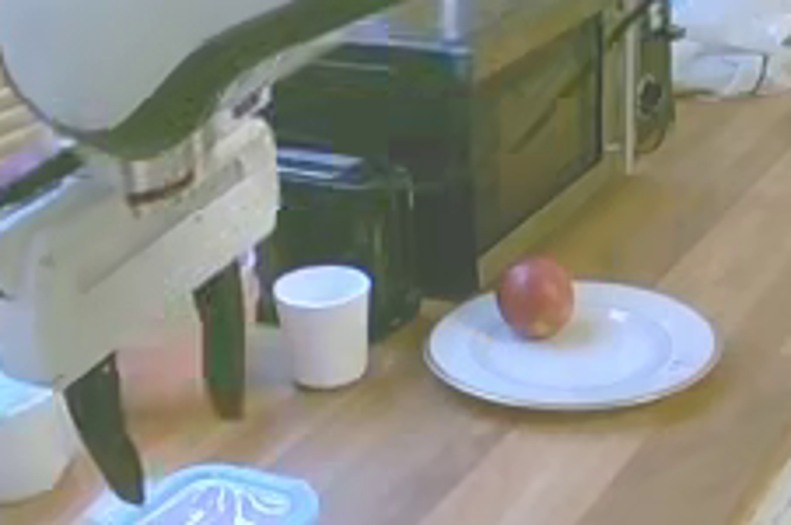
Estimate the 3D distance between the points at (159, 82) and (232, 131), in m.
0.210
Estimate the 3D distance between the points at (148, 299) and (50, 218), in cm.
7.7
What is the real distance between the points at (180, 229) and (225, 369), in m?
0.104
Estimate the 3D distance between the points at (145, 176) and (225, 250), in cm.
10.3
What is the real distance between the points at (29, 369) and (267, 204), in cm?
18.7
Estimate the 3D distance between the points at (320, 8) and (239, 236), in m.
0.300
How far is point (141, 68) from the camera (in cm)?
49.2
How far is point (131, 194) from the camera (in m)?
0.663
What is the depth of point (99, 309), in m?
0.664
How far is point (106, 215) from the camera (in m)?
0.655
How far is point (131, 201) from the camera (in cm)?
66.6
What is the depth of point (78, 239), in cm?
64.2
